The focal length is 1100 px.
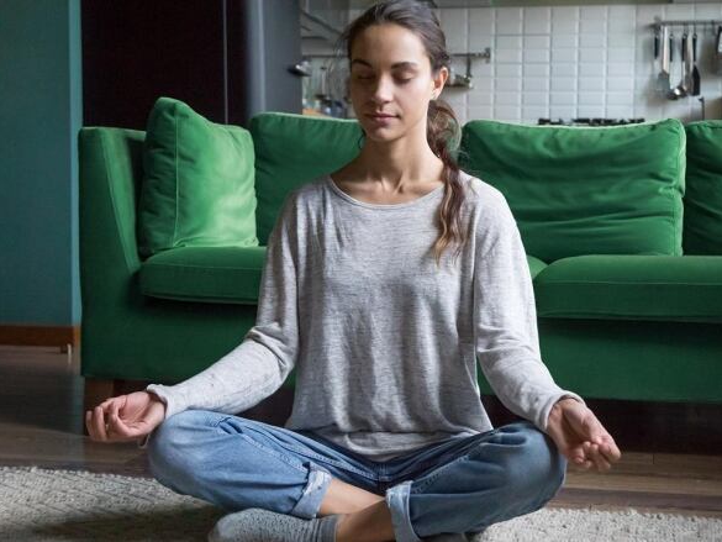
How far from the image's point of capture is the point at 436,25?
1641 mm

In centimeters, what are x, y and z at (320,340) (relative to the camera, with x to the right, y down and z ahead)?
(-6, 10, 162)

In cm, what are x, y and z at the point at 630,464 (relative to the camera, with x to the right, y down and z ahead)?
(57, 41, 232)

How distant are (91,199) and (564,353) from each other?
1.18 m

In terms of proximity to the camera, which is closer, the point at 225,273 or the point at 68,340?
the point at 225,273

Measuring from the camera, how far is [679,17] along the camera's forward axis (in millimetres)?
6048

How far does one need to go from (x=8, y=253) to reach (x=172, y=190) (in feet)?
6.01

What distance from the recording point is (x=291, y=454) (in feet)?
5.26

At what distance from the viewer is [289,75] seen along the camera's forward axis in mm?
4787

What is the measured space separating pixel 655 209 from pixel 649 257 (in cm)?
39

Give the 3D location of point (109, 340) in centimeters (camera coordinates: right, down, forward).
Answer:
(-61, 17, 267)

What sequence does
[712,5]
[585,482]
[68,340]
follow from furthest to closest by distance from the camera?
[712,5] > [68,340] > [585,482]

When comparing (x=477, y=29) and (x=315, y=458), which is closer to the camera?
(x=315, y=458)

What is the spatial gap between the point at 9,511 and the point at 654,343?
1.35 m

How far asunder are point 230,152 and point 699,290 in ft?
4.19

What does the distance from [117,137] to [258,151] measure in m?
0.47

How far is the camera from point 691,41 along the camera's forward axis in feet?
19.7

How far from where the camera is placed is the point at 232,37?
4383 millimetres

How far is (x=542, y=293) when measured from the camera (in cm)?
239

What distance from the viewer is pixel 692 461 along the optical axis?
7.73 feet

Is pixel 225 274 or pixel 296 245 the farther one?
pixel 225 274

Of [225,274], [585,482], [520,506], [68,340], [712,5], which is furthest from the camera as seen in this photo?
[712,5]

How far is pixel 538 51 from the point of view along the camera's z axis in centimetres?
622
